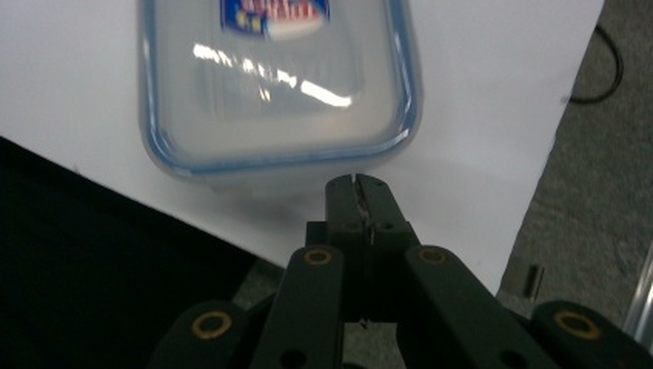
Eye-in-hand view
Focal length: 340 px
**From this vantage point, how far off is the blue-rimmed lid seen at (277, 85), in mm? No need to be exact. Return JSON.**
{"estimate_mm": 173}

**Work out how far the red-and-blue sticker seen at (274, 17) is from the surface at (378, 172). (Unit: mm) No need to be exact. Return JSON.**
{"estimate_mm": 99}

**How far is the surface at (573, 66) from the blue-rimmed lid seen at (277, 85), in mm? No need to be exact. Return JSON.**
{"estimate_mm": 157}

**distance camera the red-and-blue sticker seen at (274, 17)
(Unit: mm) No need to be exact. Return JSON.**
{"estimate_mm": 176}

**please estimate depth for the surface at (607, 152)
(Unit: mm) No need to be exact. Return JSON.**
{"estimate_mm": 823}

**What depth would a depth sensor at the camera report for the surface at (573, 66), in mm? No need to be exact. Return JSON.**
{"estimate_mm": 177}

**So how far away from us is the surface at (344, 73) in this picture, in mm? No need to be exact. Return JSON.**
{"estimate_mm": 174}

